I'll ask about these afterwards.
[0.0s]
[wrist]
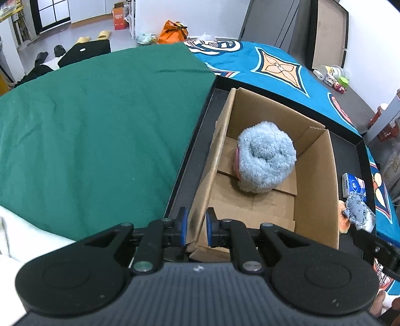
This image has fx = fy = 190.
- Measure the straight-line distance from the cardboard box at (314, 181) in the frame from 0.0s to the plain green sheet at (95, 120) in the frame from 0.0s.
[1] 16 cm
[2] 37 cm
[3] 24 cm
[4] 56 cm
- 2
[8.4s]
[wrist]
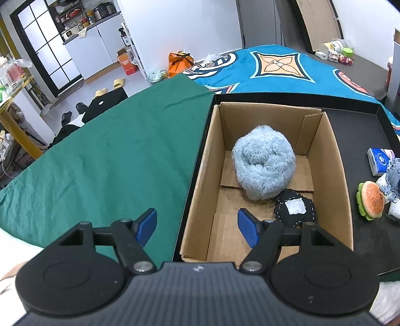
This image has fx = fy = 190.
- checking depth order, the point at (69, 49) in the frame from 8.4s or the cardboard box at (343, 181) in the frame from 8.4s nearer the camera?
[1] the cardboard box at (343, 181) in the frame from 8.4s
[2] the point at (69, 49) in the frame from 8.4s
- 1
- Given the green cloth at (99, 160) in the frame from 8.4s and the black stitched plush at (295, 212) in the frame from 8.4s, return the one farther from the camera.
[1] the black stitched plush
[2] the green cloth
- 2
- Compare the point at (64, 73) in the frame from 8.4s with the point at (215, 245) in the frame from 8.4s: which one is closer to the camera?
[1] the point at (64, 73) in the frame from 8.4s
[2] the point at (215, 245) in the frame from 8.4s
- 2
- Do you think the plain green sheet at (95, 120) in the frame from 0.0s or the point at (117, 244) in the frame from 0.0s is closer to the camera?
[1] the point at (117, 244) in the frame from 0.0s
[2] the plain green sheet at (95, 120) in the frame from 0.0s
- 1
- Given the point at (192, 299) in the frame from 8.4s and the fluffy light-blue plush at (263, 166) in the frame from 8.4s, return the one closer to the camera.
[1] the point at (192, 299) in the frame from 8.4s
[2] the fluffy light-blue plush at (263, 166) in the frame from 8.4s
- 1
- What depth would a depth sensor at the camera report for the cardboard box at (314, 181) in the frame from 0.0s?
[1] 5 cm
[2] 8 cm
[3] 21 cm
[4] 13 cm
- 3
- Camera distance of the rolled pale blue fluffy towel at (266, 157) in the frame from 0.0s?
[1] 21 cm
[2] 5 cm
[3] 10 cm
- 1
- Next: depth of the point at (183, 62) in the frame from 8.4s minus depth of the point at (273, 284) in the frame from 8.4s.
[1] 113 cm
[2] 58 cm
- 1
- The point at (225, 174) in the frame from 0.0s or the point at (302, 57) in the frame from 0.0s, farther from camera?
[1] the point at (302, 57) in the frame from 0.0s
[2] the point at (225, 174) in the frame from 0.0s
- 1
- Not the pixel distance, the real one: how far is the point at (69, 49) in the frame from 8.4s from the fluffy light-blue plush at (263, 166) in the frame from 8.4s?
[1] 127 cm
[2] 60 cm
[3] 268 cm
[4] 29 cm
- 3
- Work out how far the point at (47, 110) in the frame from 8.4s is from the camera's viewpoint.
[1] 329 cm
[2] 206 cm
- 2
